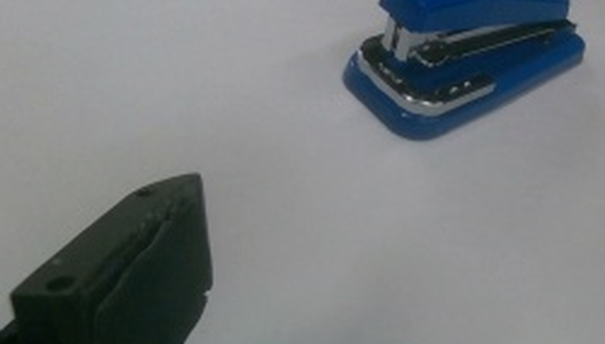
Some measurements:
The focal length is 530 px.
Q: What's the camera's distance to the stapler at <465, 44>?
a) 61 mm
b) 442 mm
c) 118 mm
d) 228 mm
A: d)
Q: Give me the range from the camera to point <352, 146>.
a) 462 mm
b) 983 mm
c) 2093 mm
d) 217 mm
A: d)
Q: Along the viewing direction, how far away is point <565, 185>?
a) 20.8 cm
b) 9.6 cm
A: a)
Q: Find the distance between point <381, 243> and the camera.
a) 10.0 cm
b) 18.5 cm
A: b)
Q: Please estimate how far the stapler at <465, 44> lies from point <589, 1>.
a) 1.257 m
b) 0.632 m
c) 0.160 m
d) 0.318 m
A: c)
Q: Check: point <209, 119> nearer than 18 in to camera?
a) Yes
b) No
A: a)
